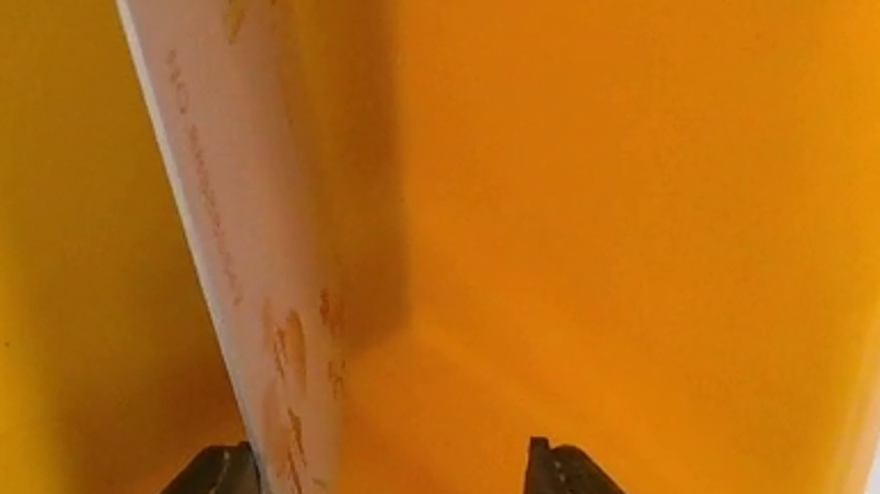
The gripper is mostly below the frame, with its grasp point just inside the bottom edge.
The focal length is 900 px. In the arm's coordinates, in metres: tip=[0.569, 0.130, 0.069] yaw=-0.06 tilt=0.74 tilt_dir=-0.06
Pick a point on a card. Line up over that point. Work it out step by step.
Card: at (243, 142)
Where the gripper would land: (292, 408)
Gap right in the image ≈ -0.001 m
Gap up in the image ≈ 0.033 m
Image right, in the arm's axes = (cos(yaw), sin(yaw)) = (cos(-0.06), sin(-0.06)) = (0.998, -0.060)
Image up, in the arm's axes = (-sin(yaw), cos(yaw)) = (0.060, 0.998)
Move = gap right * image right + gap up * image up = -0.001 * (0.998, -0.060) + 0.033 * (0.060, 0.998) = (0.001, 0.033) m
New position = tip + move = (0.569, 0.130) + (0.001, 0.033) = (0.570, 0.163) m
Distance to move = sqrt(0.001^2 + 0.033^2) = 0.033 m
Lined up already (within 0.02 m)? 0.033 >= 0.02, so no
